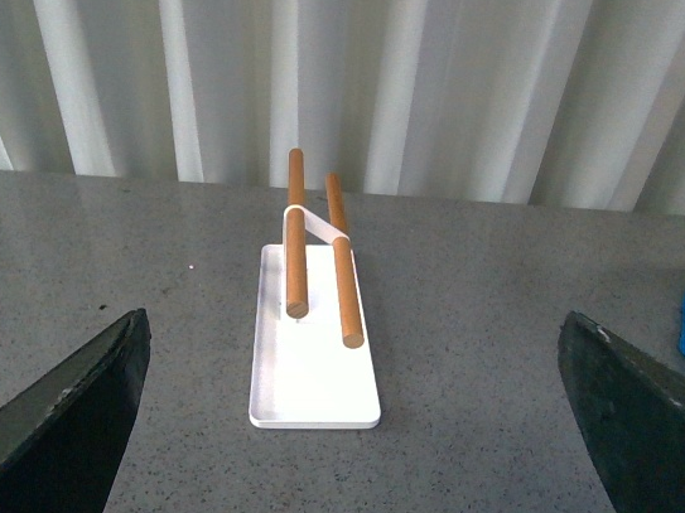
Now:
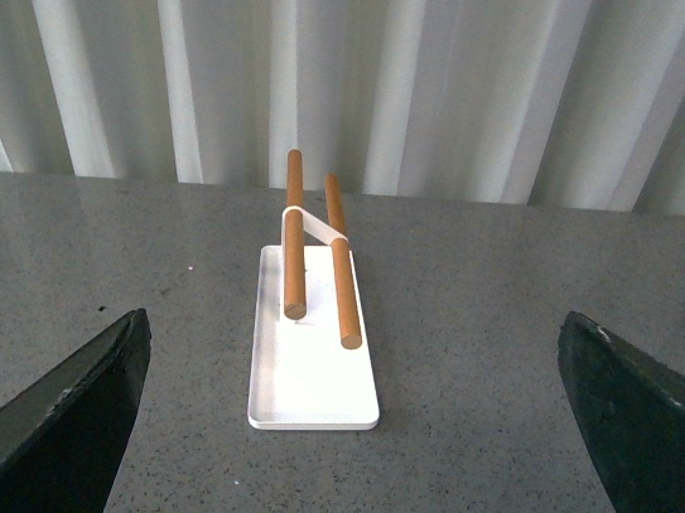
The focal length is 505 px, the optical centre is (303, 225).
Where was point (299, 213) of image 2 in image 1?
[301, 212]
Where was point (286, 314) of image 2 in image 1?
[288, 313]
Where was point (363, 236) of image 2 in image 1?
[365, 235]
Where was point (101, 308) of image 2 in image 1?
[102, 306]
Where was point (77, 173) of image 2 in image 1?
[78, 171]
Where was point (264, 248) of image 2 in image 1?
[265, 247]
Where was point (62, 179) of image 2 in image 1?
[63, 178]
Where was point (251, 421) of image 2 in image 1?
[252, 420]
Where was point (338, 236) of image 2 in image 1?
[340, 235]
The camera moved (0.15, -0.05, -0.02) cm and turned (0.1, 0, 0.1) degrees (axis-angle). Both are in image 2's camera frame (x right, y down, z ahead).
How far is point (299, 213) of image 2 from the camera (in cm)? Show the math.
Match in image 1: (301, 212)
Lens distortion: small
Corrected for the turn = (301, 212) rotated by (-0.1, 0, -0.1) degrees = (301, 213)
Parallax in x = 301 - 299 = 2 px, too small to triangulate
Depth by eye: about 42.1 cm
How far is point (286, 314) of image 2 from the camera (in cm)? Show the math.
Match in image 1: (288, 313)
Lens distortion: small
Corrected for the turn = (288, 313) rotated by (-0.1, 0, -0.1) degrees = (288, 314)
Parallax in x = 288 - 286 = 2 px, too small to triangulate
Depth by eye: about 32.6 cm
